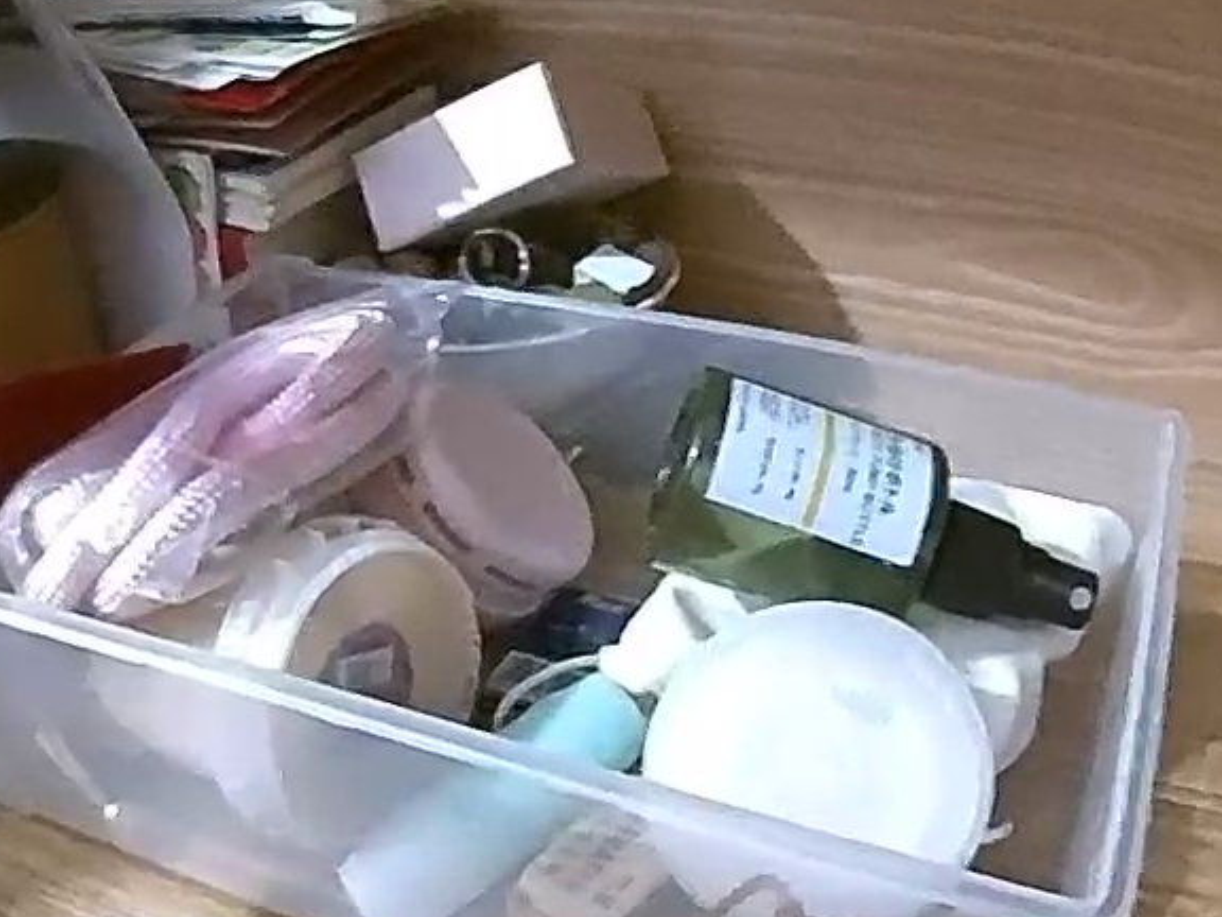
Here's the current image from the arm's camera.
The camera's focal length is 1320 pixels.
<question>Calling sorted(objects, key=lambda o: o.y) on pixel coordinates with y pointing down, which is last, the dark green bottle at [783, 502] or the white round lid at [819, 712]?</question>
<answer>the white round lid</answer>
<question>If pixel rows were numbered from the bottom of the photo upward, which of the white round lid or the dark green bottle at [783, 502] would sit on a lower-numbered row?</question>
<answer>the white round lid</answer>
